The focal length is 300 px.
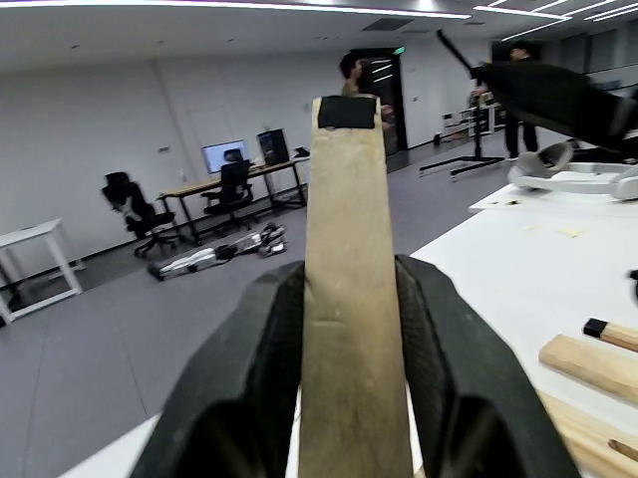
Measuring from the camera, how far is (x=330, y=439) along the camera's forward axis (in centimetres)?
7.2

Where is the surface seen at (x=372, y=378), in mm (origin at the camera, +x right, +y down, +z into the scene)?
(11, 31, 76)

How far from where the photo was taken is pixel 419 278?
0.245 ft

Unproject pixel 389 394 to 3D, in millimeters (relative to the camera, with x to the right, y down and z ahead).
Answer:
(15, 35, 75)

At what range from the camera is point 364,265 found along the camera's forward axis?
88 mm

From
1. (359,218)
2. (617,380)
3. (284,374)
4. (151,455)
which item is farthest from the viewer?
(617,380)

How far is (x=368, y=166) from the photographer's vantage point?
0.10 m

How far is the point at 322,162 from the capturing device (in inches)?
4.10

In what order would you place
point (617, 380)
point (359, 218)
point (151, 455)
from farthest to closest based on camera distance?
point (617, 380) → point (359, 218) → point (151, 455)

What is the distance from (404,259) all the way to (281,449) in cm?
5.6

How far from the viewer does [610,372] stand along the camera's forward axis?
0.28 meters

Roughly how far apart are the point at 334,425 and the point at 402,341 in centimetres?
2.7

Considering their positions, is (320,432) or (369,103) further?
(369,103)

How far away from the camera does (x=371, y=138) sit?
10.8 cm

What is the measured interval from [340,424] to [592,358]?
34.5 cm

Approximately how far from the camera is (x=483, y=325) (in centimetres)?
6.2

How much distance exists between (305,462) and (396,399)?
0.03 metres

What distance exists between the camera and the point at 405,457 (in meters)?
0.07

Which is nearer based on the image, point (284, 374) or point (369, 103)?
point (284, 374)

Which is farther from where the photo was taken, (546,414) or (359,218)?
(359,218)

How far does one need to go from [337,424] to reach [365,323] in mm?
25

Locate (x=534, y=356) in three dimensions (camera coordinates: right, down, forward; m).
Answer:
(0.230, 0.114, 0.340)

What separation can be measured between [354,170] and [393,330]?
5.4 centimetres
